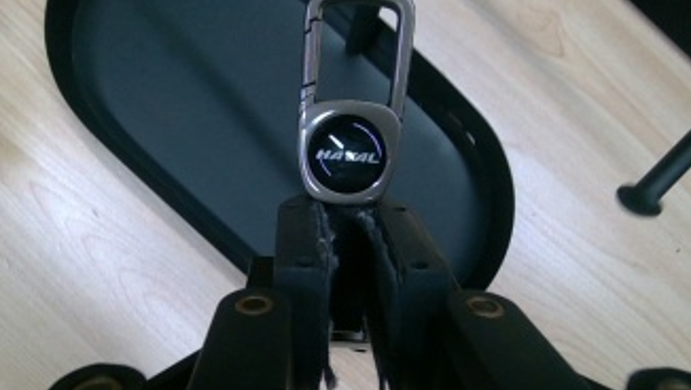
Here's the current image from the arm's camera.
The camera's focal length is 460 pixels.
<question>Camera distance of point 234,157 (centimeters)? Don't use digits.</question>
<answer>twenty-eight centimetres</answer>
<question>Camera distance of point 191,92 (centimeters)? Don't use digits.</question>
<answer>twenty-eight centimetres</answer>
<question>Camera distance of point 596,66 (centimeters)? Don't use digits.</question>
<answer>thirty-one centimetres</answer>
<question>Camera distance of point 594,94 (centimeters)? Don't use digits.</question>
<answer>thirty-one centimetres</answer>
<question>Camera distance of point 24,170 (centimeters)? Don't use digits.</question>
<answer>twenty-six centimetres</answer>
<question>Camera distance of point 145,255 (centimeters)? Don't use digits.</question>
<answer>twenty-seven centimetres</answer>
